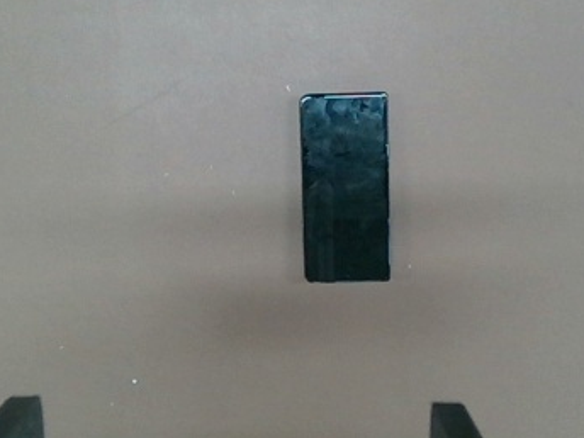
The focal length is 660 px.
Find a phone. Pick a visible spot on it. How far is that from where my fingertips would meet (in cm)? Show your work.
Where the fingertips would meet: pixel (242, 416), depth: about 16.4 cm
Phone: pixel (343, 124), depth: about 53.6 cm
Ahead = object depth - fingertip depth = 53.6 - 16.4 = 37.2 cm
Right of the fingertips: about 5.8 cm
Down from the fingertips: about -10.3 cm
Distance = sqrt(ahead^2 + right^2 + down^2) = sqrt(37.2^2 + 5.8^2 + (-10.3)^2) = 39.0 cm
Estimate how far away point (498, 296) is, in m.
0.56
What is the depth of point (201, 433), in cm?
57.2
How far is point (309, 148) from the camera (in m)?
0.54
